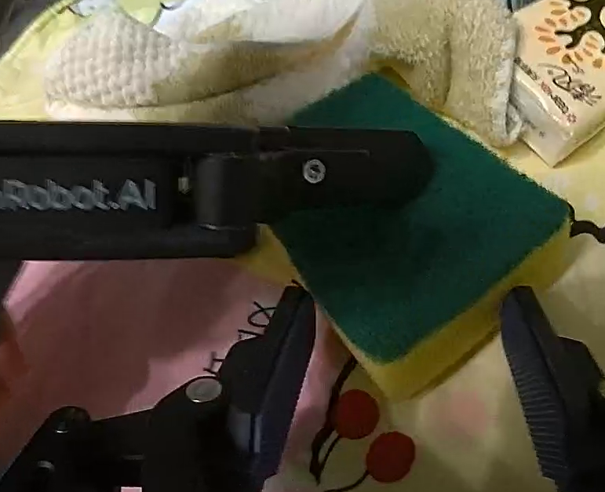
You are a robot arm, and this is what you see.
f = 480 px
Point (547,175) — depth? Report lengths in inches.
~5.9 in
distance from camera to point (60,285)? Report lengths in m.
~0.190 m
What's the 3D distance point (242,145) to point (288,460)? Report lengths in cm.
~8.8 cm
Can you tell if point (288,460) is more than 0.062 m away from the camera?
yes
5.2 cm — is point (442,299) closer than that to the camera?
no
